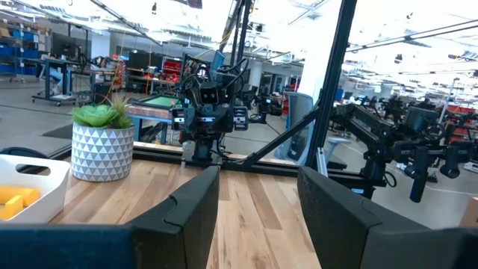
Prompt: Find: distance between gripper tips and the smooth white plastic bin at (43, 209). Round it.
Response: Approximately 42 centimetres

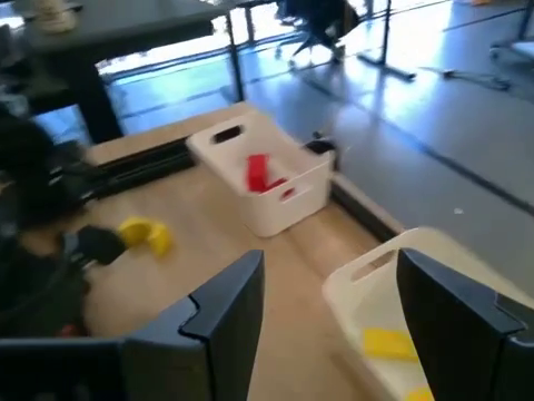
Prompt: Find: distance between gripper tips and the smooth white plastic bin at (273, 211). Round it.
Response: Approximately 36 centimetres

